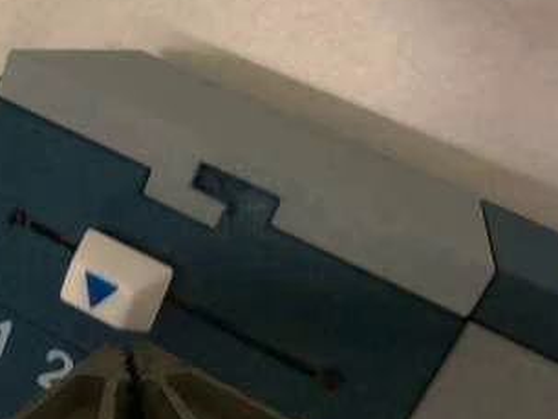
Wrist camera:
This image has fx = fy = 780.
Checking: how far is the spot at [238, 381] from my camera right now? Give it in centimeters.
15.4 centimeters
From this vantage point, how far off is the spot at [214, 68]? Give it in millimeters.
232 millimeters
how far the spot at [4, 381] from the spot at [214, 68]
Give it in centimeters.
11.3 centimeters
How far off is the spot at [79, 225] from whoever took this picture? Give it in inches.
6.1 inches
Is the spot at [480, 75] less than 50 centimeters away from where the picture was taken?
yes
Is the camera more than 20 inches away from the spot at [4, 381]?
no
